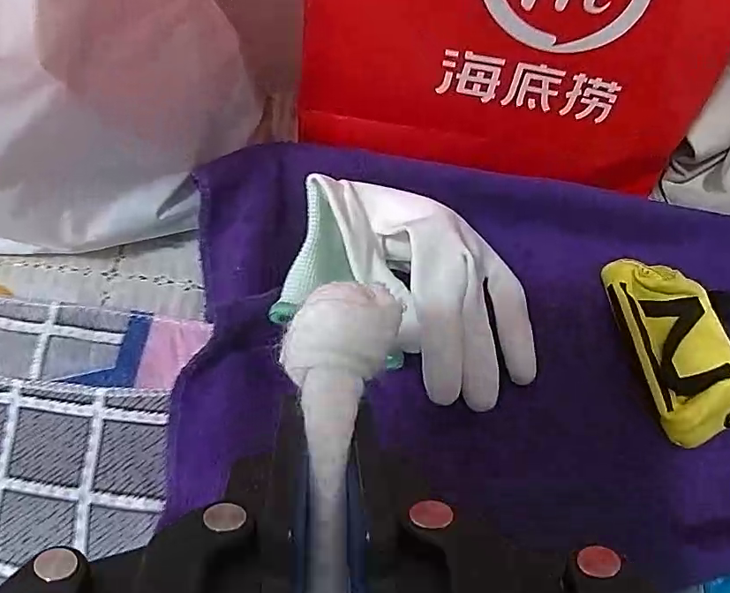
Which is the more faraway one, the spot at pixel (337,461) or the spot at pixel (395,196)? spot at pixel (395,196)
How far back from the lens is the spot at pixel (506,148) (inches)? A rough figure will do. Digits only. 11
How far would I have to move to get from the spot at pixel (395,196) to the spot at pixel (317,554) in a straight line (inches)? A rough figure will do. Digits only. 7
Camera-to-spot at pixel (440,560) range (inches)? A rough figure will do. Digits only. 3
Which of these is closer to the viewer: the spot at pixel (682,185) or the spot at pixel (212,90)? spot at pixel (212,90)
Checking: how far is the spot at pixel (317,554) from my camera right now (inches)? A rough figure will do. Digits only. 4
